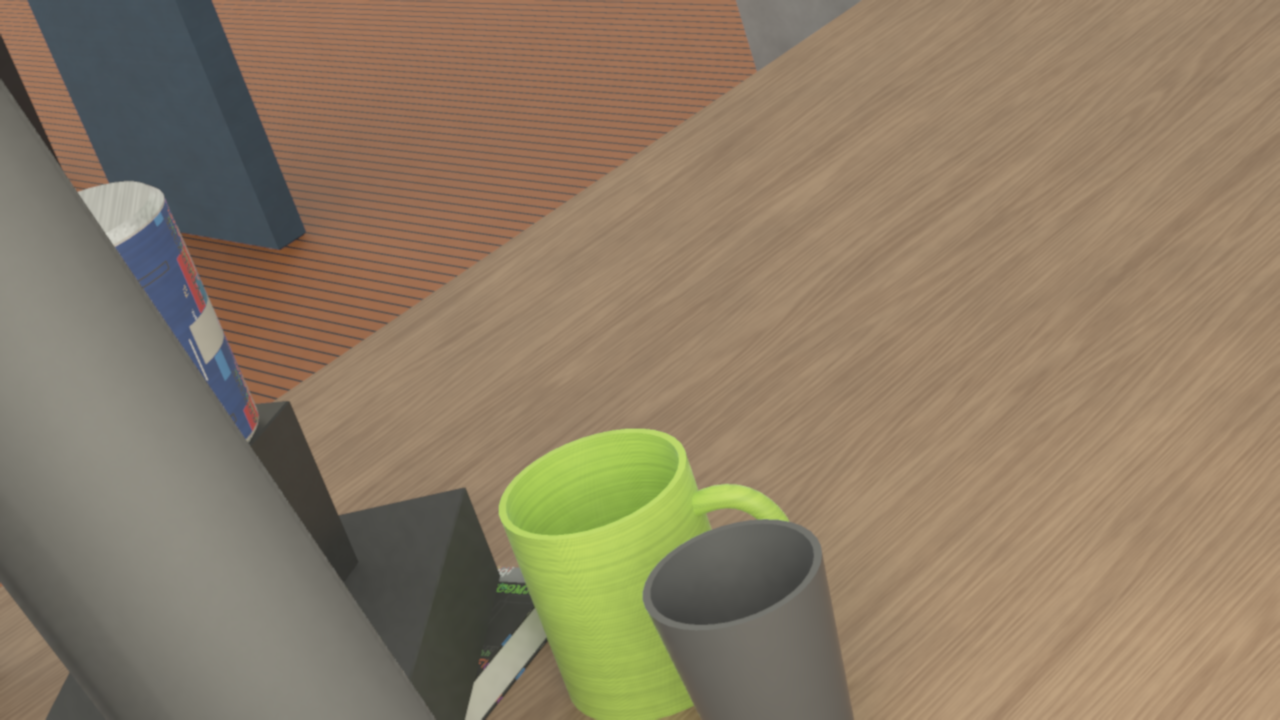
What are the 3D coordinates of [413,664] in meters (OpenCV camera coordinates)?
(-0.090, 0.121, 0.888)

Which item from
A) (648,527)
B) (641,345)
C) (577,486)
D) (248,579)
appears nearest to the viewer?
(248,579)

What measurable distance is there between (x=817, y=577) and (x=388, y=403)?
1.706 feet

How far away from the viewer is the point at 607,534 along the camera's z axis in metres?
0.89

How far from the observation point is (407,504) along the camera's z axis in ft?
3.30

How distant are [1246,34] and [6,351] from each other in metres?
1.02

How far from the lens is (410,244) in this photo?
313.0 centimetres

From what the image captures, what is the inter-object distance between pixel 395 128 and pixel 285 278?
511 millimetres

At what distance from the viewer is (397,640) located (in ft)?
2.97

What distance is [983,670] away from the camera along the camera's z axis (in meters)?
0.89

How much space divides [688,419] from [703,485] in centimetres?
7.0

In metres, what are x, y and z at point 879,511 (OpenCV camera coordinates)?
(0.109, 0.069, 1.016)

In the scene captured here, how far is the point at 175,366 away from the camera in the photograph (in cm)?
54.1

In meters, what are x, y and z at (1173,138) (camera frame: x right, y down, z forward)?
(0.303, -0.126, 1.267)

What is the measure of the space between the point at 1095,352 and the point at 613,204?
0.43 metres

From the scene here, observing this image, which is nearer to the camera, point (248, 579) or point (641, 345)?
point (248, 579)

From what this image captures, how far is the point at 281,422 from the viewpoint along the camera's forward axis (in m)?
0.93

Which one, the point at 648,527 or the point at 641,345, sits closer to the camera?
the point at 648,527

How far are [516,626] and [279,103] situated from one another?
301.7 centimetres

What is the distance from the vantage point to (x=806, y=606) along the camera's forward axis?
794 mm

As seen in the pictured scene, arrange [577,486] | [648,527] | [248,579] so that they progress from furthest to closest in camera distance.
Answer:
[577,486]
[648,527]
[248,579]

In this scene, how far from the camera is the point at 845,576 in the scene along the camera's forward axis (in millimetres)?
979
